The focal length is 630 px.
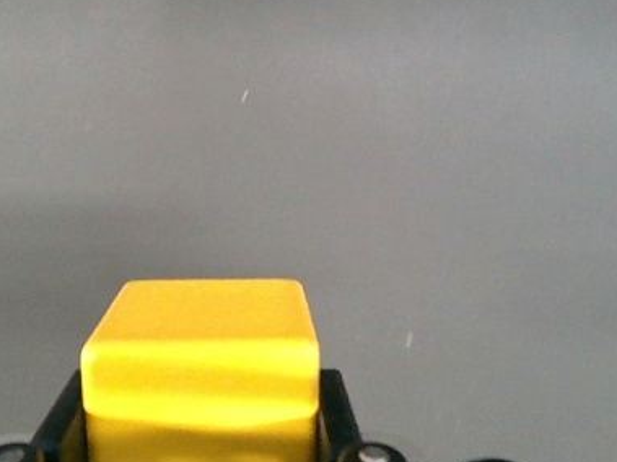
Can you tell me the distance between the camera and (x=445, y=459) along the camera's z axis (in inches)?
21.87

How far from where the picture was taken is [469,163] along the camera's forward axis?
0.492 metres

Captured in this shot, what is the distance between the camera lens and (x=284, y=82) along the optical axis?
0.464 meters

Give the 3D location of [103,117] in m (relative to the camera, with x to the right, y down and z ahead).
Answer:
(-0.156, -0.086, 0.460)

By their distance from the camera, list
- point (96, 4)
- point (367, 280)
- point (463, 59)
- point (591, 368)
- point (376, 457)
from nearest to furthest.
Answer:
point (376, 457) → point (96, 4) → point (463, 59) → point (367, 280) → point (591, 368)

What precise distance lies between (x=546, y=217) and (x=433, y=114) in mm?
120

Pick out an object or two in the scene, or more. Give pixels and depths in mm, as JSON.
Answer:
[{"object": "block", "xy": [201, 420], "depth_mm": 129}]

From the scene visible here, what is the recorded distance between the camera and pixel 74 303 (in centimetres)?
49.6

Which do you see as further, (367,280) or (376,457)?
(367,280)

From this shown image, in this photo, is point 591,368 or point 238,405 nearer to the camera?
point 238,405

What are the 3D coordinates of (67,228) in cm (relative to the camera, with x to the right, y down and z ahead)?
(-19.0, -0.2, 48.0)

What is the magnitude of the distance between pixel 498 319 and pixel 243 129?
25.4cm

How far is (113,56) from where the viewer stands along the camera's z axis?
44.9 centimetres

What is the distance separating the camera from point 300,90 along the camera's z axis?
467mm

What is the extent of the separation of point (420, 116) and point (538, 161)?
0.096 m

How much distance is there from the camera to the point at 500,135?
488 millimetres

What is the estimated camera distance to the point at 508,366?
1.764 ft

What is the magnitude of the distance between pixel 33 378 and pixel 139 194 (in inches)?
7.22
